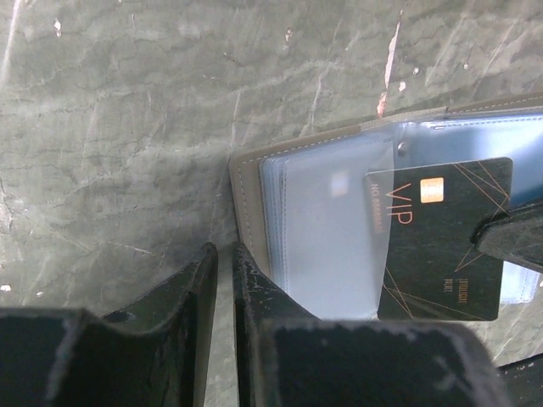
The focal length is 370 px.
- closest between the spot at pixel [199, 281] and the spot at pixel [523, 148]: The spot at pixel [199, 281]
- excess range of the spot at pixel [263, 246] relative to the spot at pixel [187, 120]: 2.8 cm
- the spot at pixel [305, 16]/the spot at pixel [458, 241] farther from lens: The spot at pixel [458, 241]
